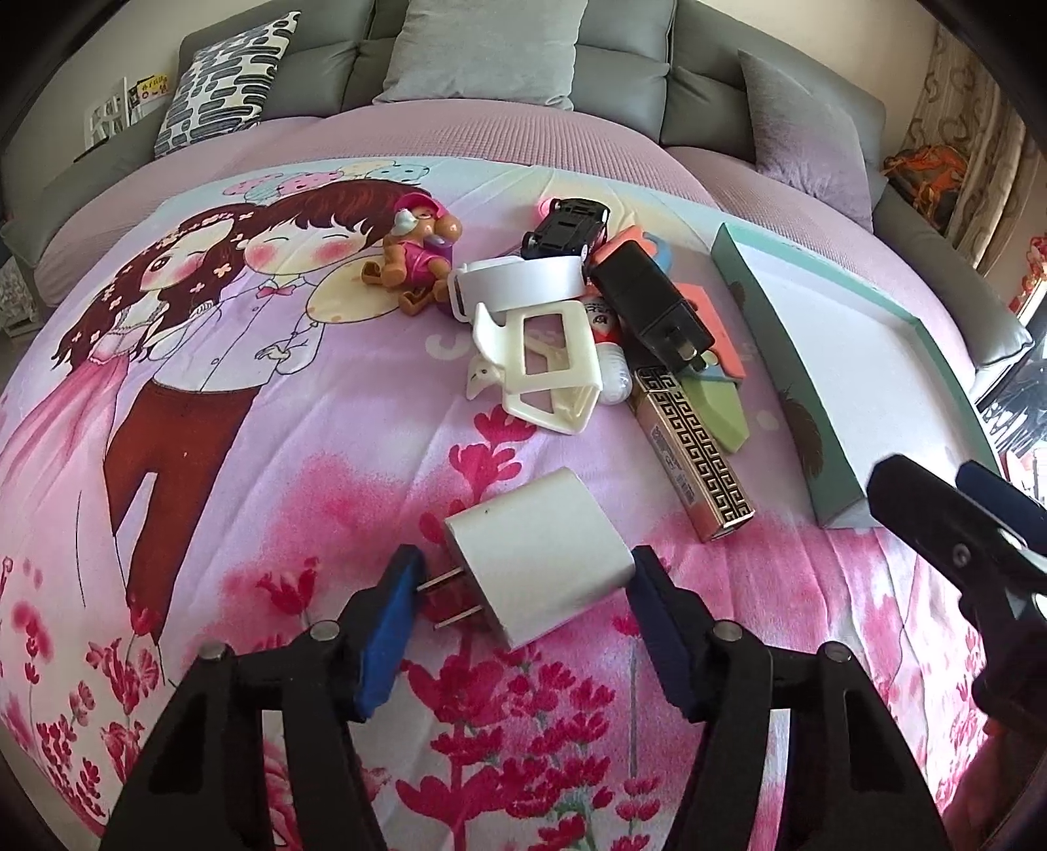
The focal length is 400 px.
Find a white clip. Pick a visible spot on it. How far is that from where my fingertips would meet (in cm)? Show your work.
Where the fingertips would meet: at (520, 555), depth ≈ 13.1 cm
White clip: at (572, 382), depth ≈ 13.4 cm
Ahead = object depth - fingertip depth = 13.4 - 13.1 = 0.3 cm
Right of the fingertips ≈ 1.8 cm
Down from the fingertips ≈ -5.8 cm
Total distance = √(ahead² + right² + down²) = √(0.3² + 1.8² + (-5.8)²) = 6.1 cm
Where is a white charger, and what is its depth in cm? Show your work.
Pixel: (540, 550)
Edge pixels: (487, 500), (555, 628)
Size in pixels = √((555 - 487)² + (628 - 500)²) = 145 px
Actual size ≈ 4.0 cm
Depth = focal length × actual size / size in pixels = 400 × 4.0 / 145 = 11.0 cm
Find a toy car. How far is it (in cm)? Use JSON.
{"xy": [576, 222], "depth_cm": 20.3}
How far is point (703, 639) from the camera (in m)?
0.07
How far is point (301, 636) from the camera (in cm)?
7.2
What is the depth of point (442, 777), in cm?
8.4
